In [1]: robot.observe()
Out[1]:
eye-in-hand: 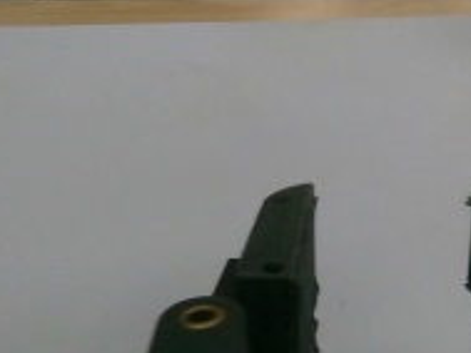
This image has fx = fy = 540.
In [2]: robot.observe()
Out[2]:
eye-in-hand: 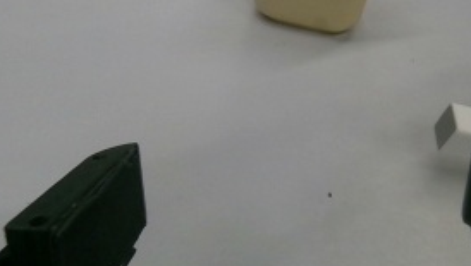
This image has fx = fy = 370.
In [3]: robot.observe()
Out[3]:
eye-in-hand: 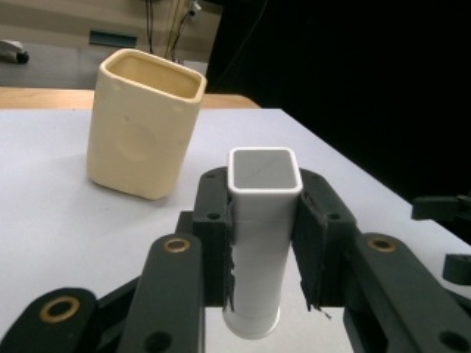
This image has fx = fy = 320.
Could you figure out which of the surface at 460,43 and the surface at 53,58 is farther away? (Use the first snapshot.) The surface at 460,43 is deeper.
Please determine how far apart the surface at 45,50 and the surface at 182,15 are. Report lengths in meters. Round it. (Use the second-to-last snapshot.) About 0.09 metres.
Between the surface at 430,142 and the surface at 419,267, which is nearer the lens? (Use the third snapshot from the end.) The surface at 419,267, I think.
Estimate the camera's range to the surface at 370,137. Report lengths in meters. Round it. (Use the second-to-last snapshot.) It's about 0.20 metres away.
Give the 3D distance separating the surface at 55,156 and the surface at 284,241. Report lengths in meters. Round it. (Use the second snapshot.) That's roughly 0.11 metres.
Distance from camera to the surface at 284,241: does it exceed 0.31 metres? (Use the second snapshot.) No.
